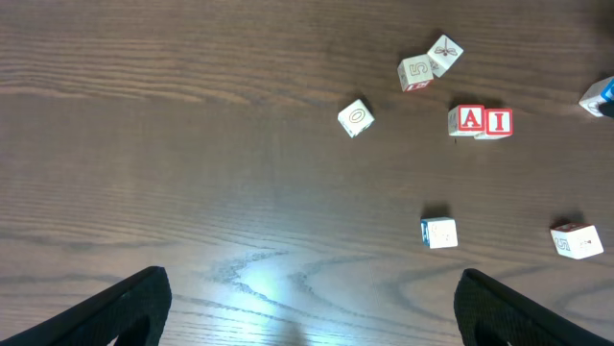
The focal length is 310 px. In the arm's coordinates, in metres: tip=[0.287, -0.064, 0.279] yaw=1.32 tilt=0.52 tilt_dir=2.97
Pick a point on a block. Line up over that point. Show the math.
Block: pixel (574, 235)
Going straight down, the gripper lands at: (317, 216)
Error right in the image ≈ 0.281 m
Error up in the image ≈ -0.015 m
Image right, in the arm's axes = (cos(yaw), sin(yaw)) = (cos(1.32), sin(1.32)) = (0.248, 0.969)
Image up, in the arm's axes = (-sin(yaw), cos(yaw)) = (-0.969, 0.248)
Move = error right * image right + error up * image up = 0.281 * (0.248, 0.969) + (-0.015) * (-0.969, 0.248) = (0.084, 0.269) m
New position = tip + move = (0.287, -0.064) + (0.084, 0.269) = (0.371, 0.205) m
Length of the move = sqrt(0.084^2 + 0.269^2) = 0.282 m
Lined up already (within 0.02 m)? 0.282 >= 0.02, so no
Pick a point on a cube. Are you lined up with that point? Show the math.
Cube: pixel (414, 67)
Going straight down, the gripper lands at: (317, 216)
Error right in the image ≈ 0.110 m
Error up in the image ≈ 0.173 m
Image right, in the arm's axes = (cos(yaw), sin(yaw)) = (cos(1.32), sin(1.32)) = (0.248, 0.969)
Image up, in the arm's axes = (-sin(yaw), cos(yaw)) = (-0.969, 0.248)
Move = error right * image right + error up * image up = 0.110 * (0.248, 0.969) + 0.173 * (-0.969, 0.248) = (-0.140, 0.149) m
New position = tip + move = (0.287, -0.064) + (-0.140, 0.149) = (0.147, 0.085) m
Length of the move = sqrt((-0.140)^2 + 0.149^2) = 0.204 m
Lined up (within 0.02 m)? 0.204 >= 0.02, so no
